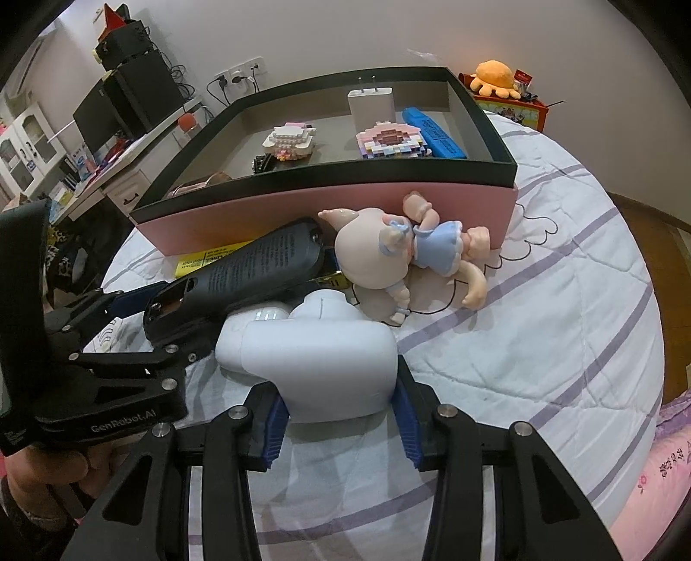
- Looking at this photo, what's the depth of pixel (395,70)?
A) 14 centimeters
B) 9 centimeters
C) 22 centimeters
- C
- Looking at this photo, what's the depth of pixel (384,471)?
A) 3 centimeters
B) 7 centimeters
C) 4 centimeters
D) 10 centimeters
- D
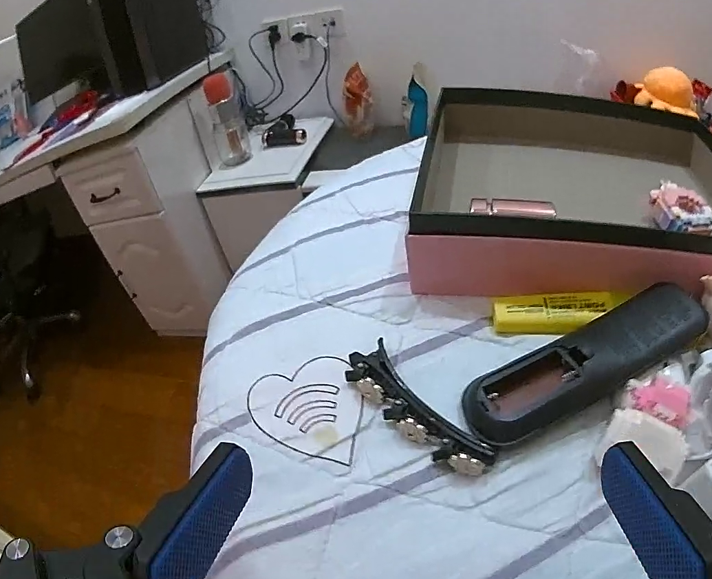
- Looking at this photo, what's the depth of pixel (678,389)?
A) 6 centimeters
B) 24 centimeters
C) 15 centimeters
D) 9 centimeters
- C
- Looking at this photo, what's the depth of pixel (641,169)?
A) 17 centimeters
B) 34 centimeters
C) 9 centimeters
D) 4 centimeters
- B
